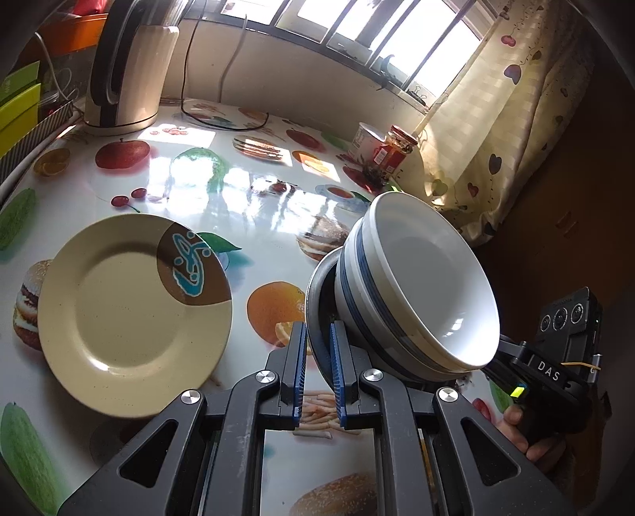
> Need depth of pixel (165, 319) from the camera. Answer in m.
The range from the camera to pixel (165, 319) is 0.134 metres.
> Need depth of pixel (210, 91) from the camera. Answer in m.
The range from the camera to pixel (210, 91) is 0.443 metres.
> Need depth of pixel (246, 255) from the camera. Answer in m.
The range from the camera to pixel (246, 255) is 0.228 metres.
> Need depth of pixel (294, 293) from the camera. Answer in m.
The range from the camera to pixel (294, 293) is 0.229 metres.
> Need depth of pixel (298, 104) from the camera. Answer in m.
The range from the camera to pixel (298, 104) is 0.537 metres.
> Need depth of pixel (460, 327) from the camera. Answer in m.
The range from the camera to pixel (460, 327) is 0.138 metres.
